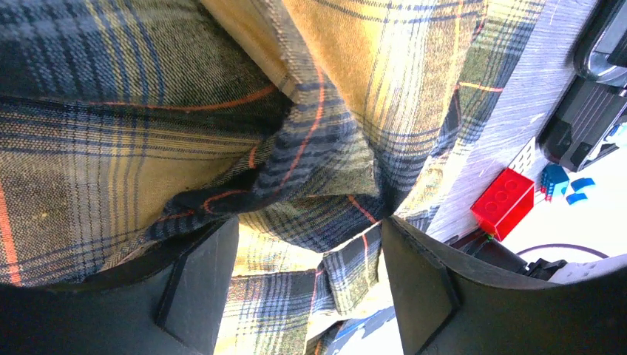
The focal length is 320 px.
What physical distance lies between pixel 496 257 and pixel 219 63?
43.2 cm

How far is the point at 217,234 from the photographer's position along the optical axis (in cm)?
11.7

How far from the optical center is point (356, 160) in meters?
0.121

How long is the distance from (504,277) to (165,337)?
8.1 centimetres

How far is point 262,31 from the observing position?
0.273 ft

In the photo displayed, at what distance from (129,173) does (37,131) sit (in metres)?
0.023

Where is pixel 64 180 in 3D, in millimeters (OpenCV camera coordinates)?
(-67, 0, 84)

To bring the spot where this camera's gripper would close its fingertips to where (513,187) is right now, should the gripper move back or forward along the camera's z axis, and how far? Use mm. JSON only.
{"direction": "forward", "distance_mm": 203}

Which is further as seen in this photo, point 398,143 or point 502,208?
point 502,208

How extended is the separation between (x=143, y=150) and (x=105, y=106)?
0.050 feet

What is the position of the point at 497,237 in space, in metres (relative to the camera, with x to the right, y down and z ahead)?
(0.241, 0.076, 0.414)

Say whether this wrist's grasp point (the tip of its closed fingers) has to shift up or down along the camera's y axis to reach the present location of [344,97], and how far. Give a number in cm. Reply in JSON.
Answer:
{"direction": "up", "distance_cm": 4.5}

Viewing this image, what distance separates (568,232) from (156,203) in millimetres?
760

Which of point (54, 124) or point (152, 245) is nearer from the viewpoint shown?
point (54, 124)

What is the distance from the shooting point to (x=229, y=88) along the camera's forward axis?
95 mm

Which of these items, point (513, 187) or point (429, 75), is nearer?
point (429, 75)

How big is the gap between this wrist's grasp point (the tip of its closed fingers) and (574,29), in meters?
0.299

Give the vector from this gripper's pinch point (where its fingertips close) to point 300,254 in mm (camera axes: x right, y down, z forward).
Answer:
(-4, 23, 23)

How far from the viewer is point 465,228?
1.312 ft

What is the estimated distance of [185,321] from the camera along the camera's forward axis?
9.0cm

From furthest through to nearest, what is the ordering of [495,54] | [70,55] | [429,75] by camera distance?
[495,54] → [429,75] → [70,55]

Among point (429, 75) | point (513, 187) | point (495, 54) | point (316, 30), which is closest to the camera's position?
point (316, 30)

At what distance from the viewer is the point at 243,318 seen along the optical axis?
173 millimetres

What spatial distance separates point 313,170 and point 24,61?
0.080 meters

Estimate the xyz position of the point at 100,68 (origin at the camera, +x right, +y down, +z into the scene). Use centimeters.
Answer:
(-4.9, -2.6, 7.3)

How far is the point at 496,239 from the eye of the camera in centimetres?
43.9

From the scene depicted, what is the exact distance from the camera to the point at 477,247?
415 mm
